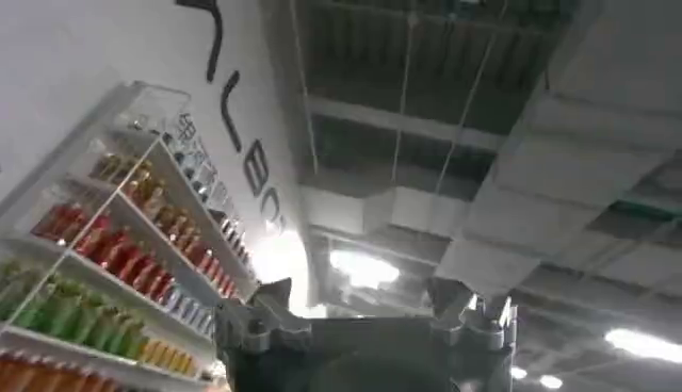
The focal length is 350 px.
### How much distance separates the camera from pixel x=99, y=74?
181.3 centimeters

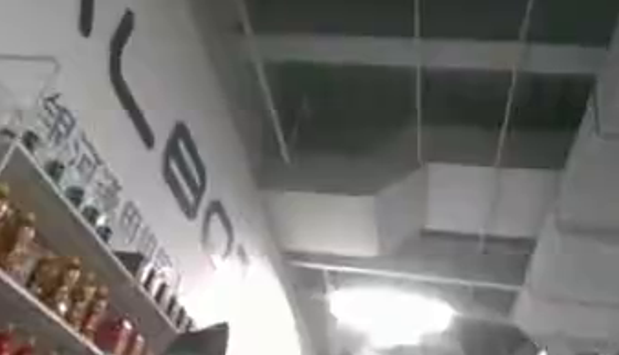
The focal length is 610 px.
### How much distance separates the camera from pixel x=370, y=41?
408.4 centimeters

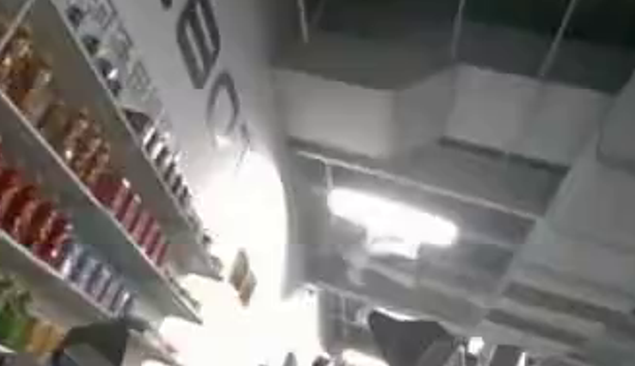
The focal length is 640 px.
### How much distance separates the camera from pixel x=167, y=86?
376.2 centimeters

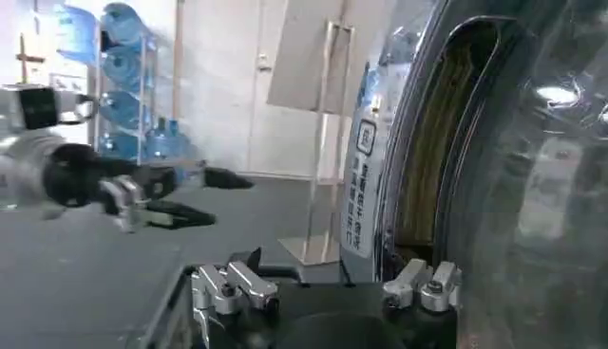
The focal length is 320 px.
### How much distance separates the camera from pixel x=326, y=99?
145.2 centimeters

